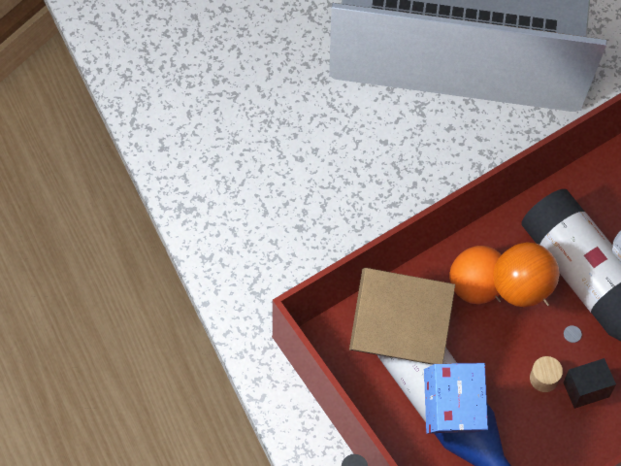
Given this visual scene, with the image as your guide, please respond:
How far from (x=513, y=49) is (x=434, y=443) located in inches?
20.31

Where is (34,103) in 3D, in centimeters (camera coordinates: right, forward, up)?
(-52.1, 320.4, 24.5)

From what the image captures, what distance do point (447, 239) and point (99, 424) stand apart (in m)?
0.92

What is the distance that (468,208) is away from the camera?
221.7 cm

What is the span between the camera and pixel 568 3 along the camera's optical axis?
2420 millimetres

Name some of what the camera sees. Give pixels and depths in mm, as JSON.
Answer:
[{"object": "box", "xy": [455, 398], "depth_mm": 2001}, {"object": "cylinder", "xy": [545, 374], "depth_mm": 2147}]

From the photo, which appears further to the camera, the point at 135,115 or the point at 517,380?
the point at 135,115

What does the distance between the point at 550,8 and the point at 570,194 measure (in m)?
0.33

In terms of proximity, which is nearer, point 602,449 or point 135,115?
point 602,449

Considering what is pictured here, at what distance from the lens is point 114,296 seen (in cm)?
303.2

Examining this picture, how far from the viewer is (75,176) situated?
10.295 ft

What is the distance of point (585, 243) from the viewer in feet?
7.14

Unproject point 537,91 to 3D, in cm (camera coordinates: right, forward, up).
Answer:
(30.8, 230.7, 19.2)

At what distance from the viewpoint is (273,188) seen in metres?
2.29

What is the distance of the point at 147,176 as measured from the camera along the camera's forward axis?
7.531 feet

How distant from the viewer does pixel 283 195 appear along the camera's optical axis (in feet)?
7.50

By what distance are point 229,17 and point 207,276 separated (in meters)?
0.41

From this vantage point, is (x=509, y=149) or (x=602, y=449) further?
(x=509, y=149)
